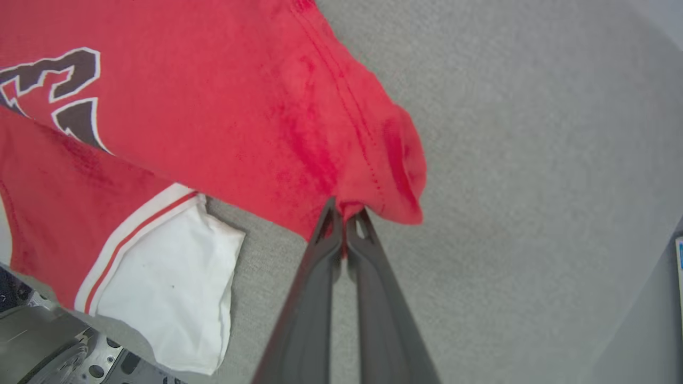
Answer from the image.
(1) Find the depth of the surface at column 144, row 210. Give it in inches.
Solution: 7.2in
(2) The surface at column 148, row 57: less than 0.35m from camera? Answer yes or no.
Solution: yes
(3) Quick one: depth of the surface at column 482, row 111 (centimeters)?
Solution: 19.6cm
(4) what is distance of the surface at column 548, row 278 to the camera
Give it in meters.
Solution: 0.211m
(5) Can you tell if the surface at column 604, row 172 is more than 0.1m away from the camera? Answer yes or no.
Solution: yes
